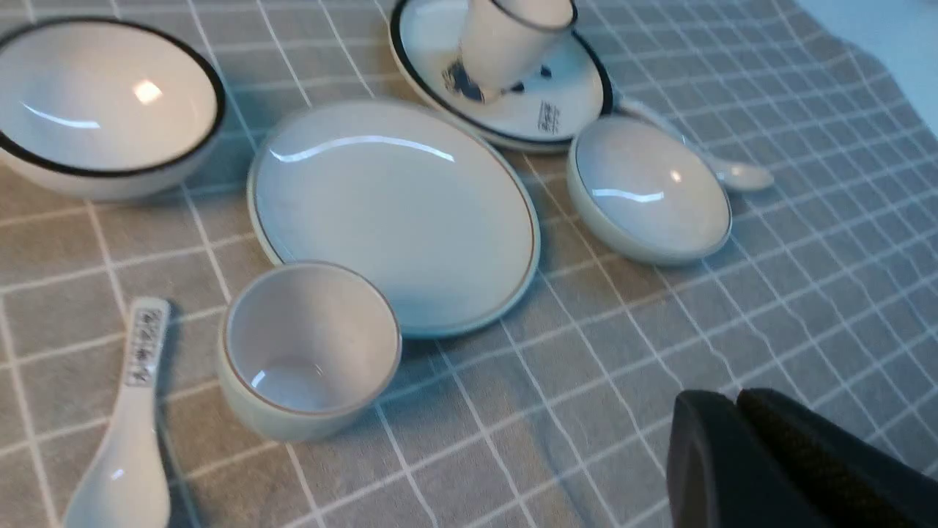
Give your best guess for how wide the cup at 311,332 is. Report lengths in cm.
7.7 cm wide.
